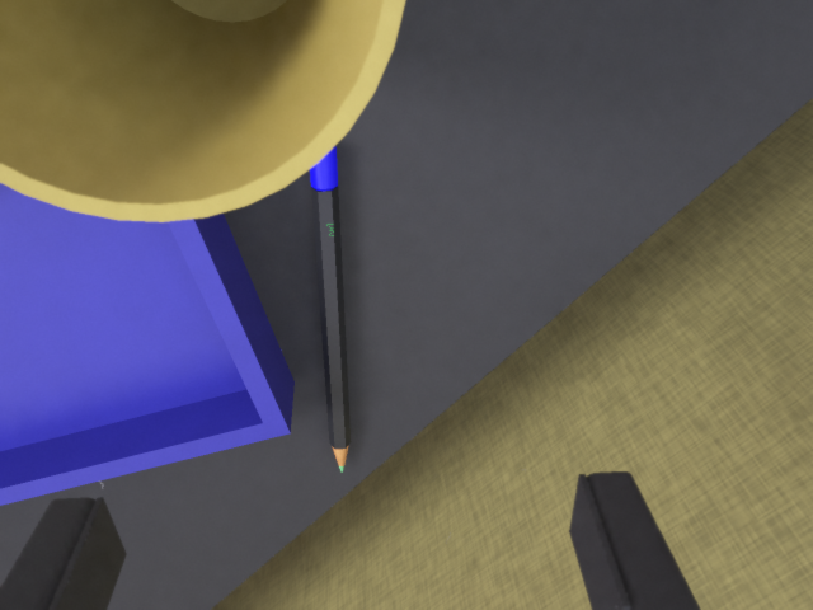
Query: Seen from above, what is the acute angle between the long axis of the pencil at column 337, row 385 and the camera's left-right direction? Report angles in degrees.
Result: 90°.
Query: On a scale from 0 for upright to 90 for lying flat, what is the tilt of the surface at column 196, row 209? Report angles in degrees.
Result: 90°.
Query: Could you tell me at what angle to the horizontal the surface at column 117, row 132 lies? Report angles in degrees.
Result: 83°.
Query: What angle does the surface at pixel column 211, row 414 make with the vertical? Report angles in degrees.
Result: 0°.
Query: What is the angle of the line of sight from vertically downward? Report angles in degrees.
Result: 32°.
